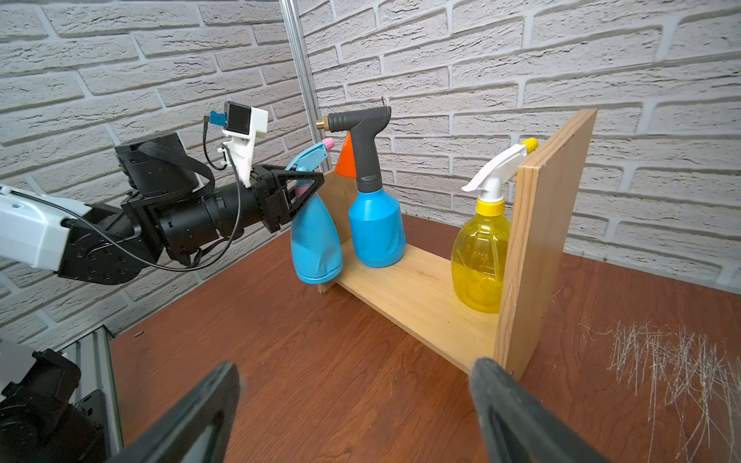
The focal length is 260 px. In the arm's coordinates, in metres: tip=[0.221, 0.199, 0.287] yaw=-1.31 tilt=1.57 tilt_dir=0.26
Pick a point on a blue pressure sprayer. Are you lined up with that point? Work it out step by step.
Blue pressure sprayer: pixel (376, 232)
Spot straight below the gripper: below the image
Error right in the image ≈ 0.005 m
Error up in the image ≈ 0.325 m
Image right, in the arm's axes = (cos(yaw), sin(yaw)) = (cos(-1.31), sin(-1.31)) = (0.258, -0.966)
Image up, in the arm's axes = (-sin(yaw), cos(yaw)) = (0.966, 0.258)
Move = error right * image right + error up * image up = 0.005 * (0.258, -0.966) + 0.325 * (0.966, 0.258) = (0.315, 0.079) m
New position = tip + move = (0.221, 0.199) + (0.315, 0.079) = (0.536, 0.278) m
Distance to move = sqrt(0.315^2 + 0.079^2) = 0.325 m
Lined up (within 0.02 m)? 0.325 >= 0.02, so no
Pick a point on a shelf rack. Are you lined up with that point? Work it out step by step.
Shelf rack: pixel (416, 296)
Spot straight below the gripper: below the image
Error right in the image ≈ 0.051 m
Error up in the image ≈ 0.254 m
Image right, in the arm's axes = (cos(yaw), sin(yaw)) = (cos(-1.31), sin(-1.31)) = (0.258, -0.966)
Image up, in the arm's axes = (-sin(yaw), cos(yaw)) = (0.966, 0.258)
Move = error right * image right + error up * image up = 0.051 * (0.258, -0.966) + 0.254 * (0.966, 0.258) = (0.259, 0.016) m
New position = tip + move = (0.221, 0.199) + (0.259, 0.016) = (0.480, 0.215) m
Distance to move = sqrt(0.259^2 + 0.016^2) = 0.259 m
Lined up (within 0.02 m)? 0.259 >= 0.02, so no
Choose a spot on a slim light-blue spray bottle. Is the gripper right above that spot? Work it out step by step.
Slim light-blue spray bottle: pixel (317, 240)
Spot straight below the gripper: below the image
Error right in the image ≈ -0.087 m
Error up in the image ≈ 0.297 m
Image right, in the arm's axes = (cos(yaw), sin(yaw)) = (cos(-1.31), sin(-1.31)) = (0.258, -0.966)
Image up, in the arm's axes = (-sin(yaw), cos(yaw)) = (0.966, 0.258)
Move = error right * image right + error up * image up = -0.087 * (0.258, -0.966) + 0.297 * (0.966, 0.258) = (0.264, 0.161) m
New position = tip + move = (0.221, 0.199) + (0.264, 0.161) = (0.485, 0.360) m
Distance to move = sqrt(0.264^2 + 0.161^2) = 0.309 m
Lined up (within 0.02 m)? 0.309 >= 0.02, so no
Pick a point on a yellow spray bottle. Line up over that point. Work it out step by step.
Yellow spray bottle: pixel (478, 261)
Spot straight below the gripper: below the image
Error right in the image ≈ 0.131 m
Error up in the image ≈ 0.218 m
Image right, in the arm's axes = (cos(yaw), sin(yaw)) = (cos(-1.31), sin(-1.31)) = (0.258, -0.966)
Image up, in the arm's axes = (-sin(yaw), cos(yaw)) = (0.966, 0.258)
Move = error right * image right + error up * image up = 0.131 * (0.258, -0.966) + 0.218 * (0.966, 0.258) = (0.244, -0.070) m
New position = tip + move = (0.221, 0.199) + (0.244, -0.070) = (0.465, 0.129) m
Distance to move = sqrt(0.244^2 + (-0.070)^2) = 0.254 m
Lined up before moving (within 0.02 m)? 0.254 >= 0.02, so no
